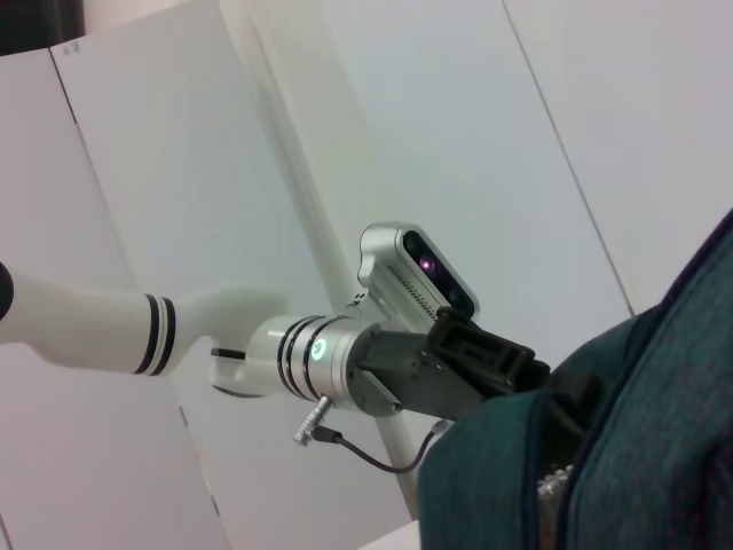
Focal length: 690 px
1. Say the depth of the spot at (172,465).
Relative to the camera, the spot at (172,465) sits at a depth of 1.40 m.
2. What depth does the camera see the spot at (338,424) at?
From where the picture was taken, the spot at (338,424) is about 1.41 m away.
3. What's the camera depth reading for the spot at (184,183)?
The z-distance from the camera to the spot at (184,183) is 1.46 m.
